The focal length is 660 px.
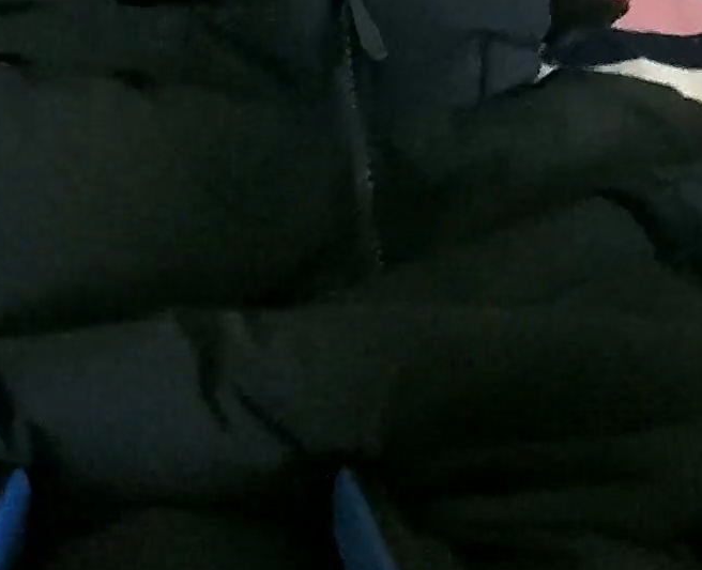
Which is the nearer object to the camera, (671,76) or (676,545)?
(676,545)

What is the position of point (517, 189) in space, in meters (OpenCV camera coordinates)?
(0.049, -0.027, 0.185)

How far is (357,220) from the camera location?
0.173 metres

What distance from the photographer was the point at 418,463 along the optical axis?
0.115 meters

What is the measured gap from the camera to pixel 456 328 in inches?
4.82

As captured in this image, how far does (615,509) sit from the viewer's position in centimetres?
11.0

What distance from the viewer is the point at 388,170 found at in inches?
7.30

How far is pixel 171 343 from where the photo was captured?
0.112m

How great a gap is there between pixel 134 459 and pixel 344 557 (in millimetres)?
39

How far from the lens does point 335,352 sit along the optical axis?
0.117 metres

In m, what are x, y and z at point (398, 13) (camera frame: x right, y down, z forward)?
(0.018, -0.084, 0.195)

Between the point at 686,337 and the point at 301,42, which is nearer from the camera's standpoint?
the point at 686,337

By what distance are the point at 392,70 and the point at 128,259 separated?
0.102 metres

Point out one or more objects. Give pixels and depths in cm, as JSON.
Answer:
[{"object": "dark puffer jacket", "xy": [147, 187], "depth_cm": 14.2}]

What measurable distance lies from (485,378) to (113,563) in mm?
72

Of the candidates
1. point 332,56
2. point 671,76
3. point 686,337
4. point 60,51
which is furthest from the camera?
point 671,76

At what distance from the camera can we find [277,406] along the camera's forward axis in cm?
11.1

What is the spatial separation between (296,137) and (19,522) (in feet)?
0.380
